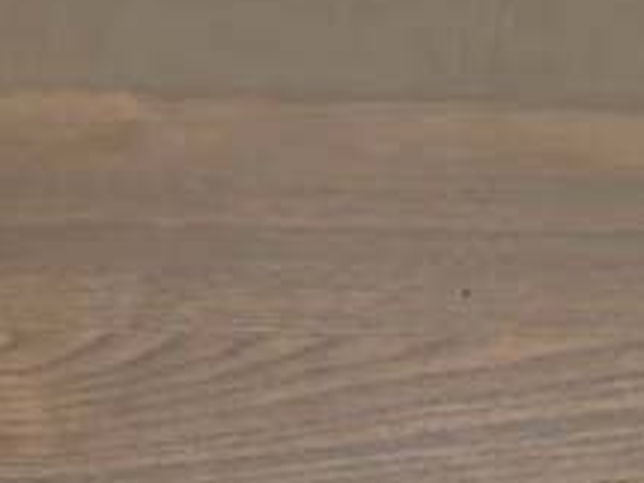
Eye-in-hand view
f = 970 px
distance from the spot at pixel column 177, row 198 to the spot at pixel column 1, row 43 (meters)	0.185
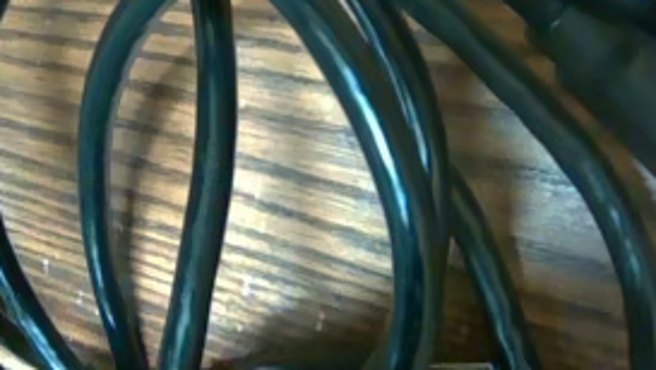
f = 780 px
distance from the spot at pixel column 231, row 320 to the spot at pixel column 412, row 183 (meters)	0.045
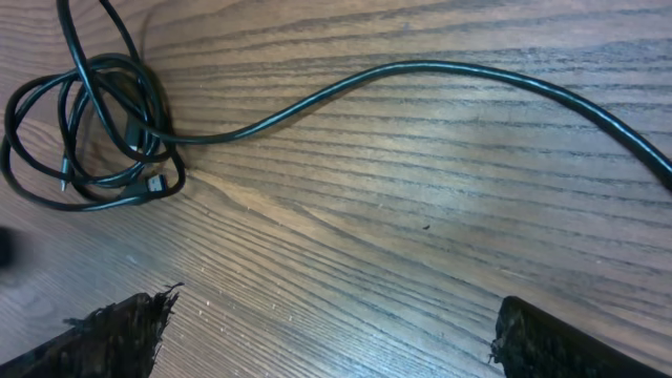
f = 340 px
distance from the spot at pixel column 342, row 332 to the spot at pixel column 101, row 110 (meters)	0.186
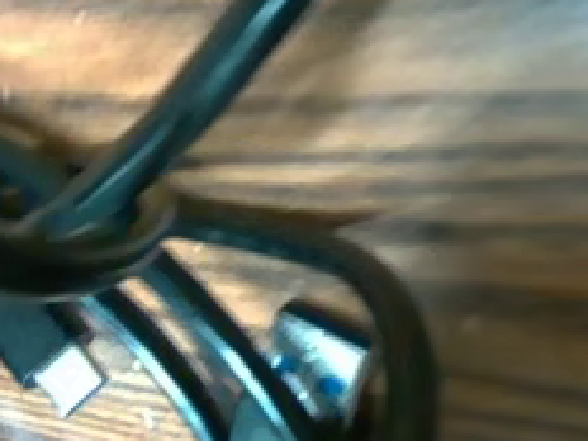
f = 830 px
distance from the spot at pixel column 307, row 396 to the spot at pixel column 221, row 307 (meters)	0.016
